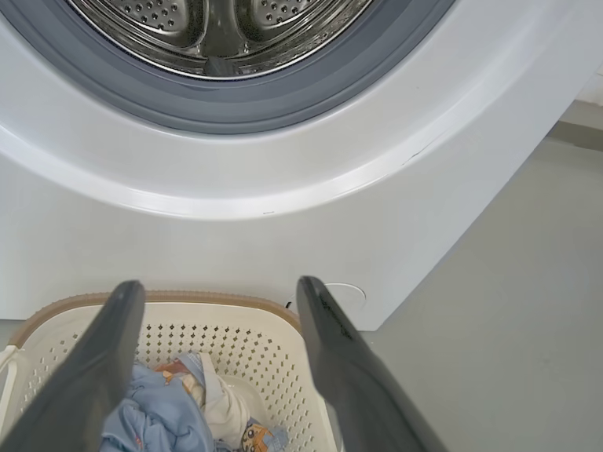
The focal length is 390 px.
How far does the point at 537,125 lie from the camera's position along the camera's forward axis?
0.341 metres

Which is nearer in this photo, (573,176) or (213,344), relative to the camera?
(213,344)

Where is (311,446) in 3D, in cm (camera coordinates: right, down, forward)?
(0.8, 20.4, 36.1)

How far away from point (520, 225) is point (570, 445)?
490mm

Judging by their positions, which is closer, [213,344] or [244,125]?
[244,125]

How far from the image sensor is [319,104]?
0.990 feet

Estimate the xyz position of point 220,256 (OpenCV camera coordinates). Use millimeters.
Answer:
(-82, 32, 383)

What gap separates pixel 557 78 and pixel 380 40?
5.31 inches

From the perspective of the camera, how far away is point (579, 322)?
754 millimetres

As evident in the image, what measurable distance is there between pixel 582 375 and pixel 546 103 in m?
0.529

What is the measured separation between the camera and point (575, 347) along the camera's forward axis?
2.313 feet

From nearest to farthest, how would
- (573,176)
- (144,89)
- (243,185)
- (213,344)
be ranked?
1. (144,89)
2. (243,185)
3. (213,344)
4. (573,176)

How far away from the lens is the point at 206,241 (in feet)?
1.190

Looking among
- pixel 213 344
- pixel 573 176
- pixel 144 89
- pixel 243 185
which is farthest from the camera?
pixel 573 176

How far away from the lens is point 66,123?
10.22 inches

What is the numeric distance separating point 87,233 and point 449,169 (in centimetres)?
32.3

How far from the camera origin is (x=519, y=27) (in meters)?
0.290

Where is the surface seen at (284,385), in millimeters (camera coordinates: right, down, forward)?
(-19, 170, 412)

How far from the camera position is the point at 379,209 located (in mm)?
380

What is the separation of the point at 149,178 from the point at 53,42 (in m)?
0.124

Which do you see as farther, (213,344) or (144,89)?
(213,344)

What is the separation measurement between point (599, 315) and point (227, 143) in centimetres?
80.0

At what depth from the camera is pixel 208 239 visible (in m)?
0.362
